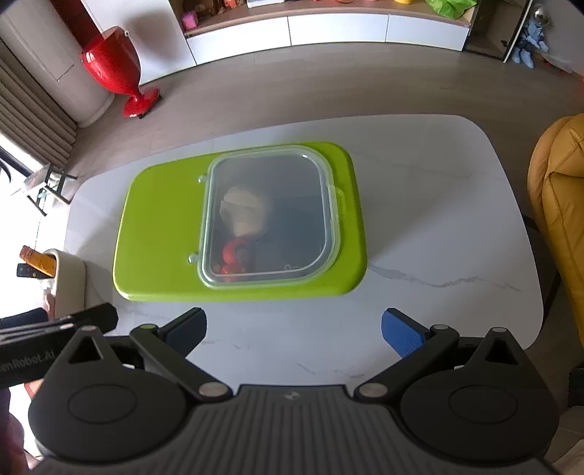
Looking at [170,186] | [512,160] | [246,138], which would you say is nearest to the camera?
[170,186]

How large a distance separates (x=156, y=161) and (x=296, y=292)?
53.5 centimetres

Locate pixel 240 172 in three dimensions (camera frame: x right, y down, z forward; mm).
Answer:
(-76, -110, 366)

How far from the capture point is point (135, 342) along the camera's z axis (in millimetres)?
78

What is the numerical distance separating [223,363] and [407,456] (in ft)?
1.538

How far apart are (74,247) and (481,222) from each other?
39.49 inches

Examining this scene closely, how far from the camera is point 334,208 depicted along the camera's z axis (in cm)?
32.7

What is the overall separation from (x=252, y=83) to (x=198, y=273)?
47.93 inches

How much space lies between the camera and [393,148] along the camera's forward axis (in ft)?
1.758

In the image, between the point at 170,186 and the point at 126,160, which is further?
the point at 126,160

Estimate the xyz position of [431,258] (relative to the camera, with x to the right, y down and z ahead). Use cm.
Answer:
(25.9, 1.3, 47.0)

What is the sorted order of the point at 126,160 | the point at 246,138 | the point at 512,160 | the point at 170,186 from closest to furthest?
the point at 170,186 → the point at 246,138 → the point at 512,160 → the point at 126,160

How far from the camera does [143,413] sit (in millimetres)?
45

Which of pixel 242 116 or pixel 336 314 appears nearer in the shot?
pixel 336 314

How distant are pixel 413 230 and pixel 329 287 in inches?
10.90

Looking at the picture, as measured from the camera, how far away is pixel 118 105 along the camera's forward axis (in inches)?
51.10

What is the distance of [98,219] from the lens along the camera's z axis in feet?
1.915

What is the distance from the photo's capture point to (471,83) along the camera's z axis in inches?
42.85

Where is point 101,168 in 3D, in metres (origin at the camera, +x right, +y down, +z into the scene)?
(-1.043, -0.446, 1.158)

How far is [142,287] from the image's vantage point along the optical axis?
1.124ft

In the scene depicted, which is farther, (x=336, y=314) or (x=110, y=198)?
(x=110, y=198)

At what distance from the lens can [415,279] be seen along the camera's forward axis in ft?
1.519

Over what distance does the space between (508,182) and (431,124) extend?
0.230 m
